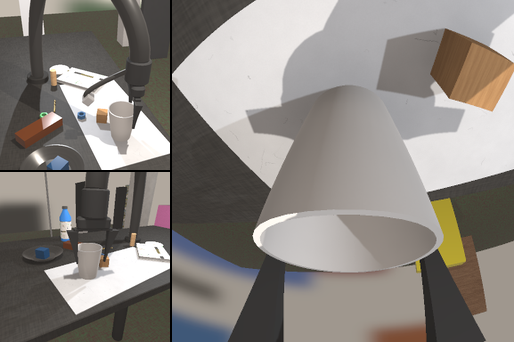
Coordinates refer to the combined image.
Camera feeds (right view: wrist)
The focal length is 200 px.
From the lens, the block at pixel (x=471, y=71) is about eight centimetres away.
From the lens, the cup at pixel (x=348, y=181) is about six centimetres away.
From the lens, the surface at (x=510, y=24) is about seven centimetres away.
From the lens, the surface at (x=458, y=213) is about two hundred five centimetres away.
